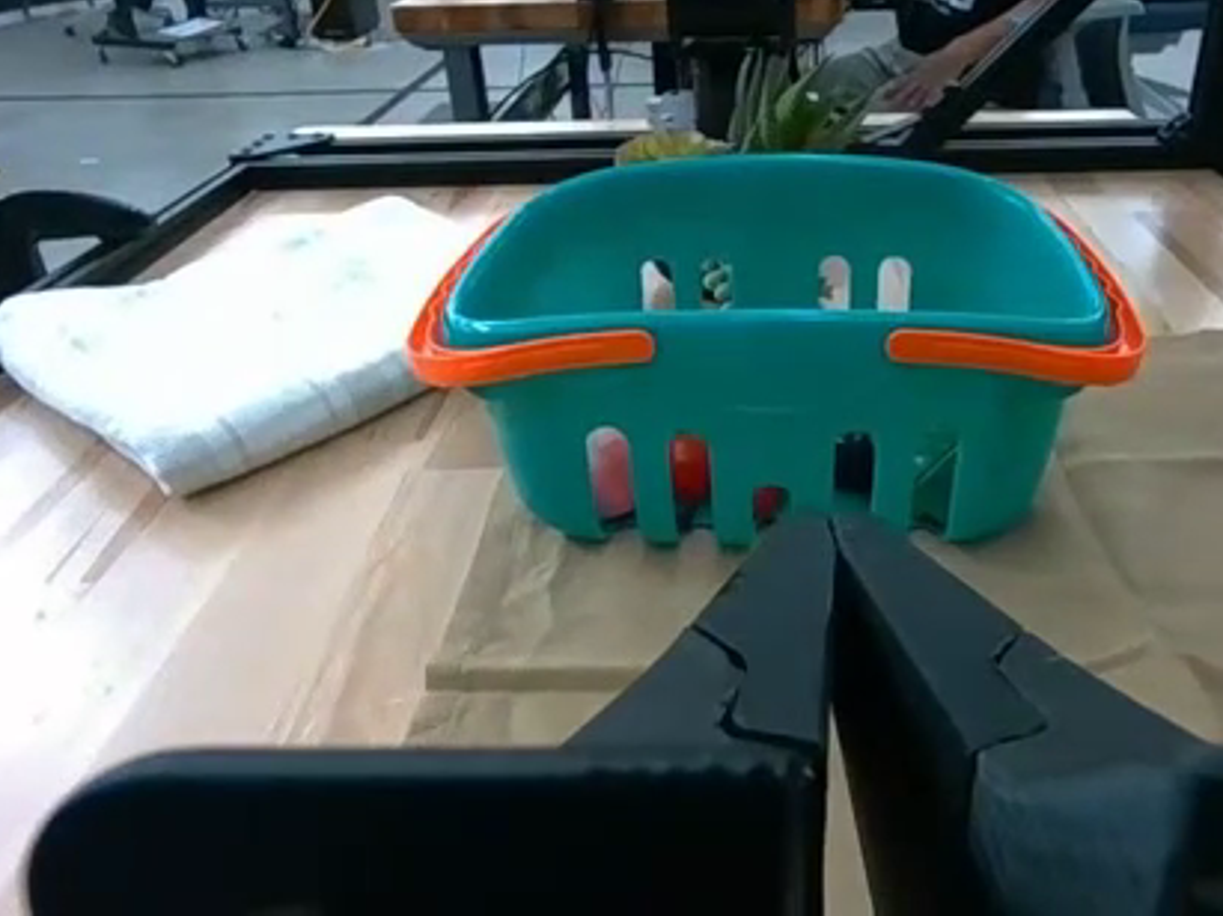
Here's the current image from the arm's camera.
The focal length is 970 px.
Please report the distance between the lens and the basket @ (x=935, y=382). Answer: 11 in
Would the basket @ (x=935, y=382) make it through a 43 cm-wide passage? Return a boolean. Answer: True
